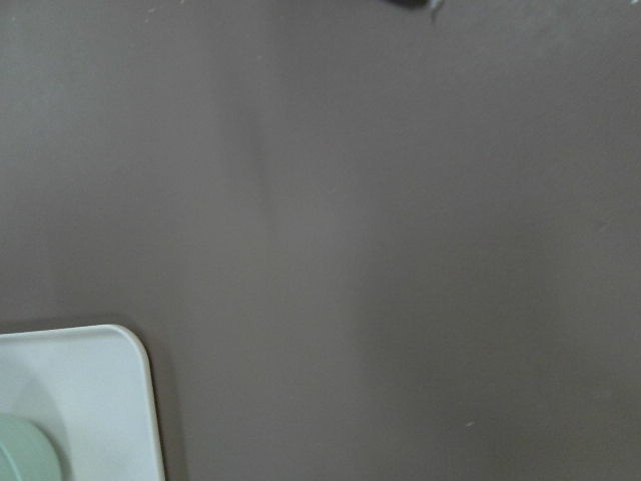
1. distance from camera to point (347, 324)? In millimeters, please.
311 millimeters or so.
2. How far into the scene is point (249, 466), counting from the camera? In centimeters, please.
34.2 centimeters or so.
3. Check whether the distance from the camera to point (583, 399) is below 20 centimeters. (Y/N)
N
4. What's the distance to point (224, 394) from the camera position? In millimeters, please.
Roughly 345 millimeters from the viewpoint.
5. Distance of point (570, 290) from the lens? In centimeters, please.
Somewhere near 26.5 centimeters.
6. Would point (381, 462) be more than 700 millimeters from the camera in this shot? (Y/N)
N
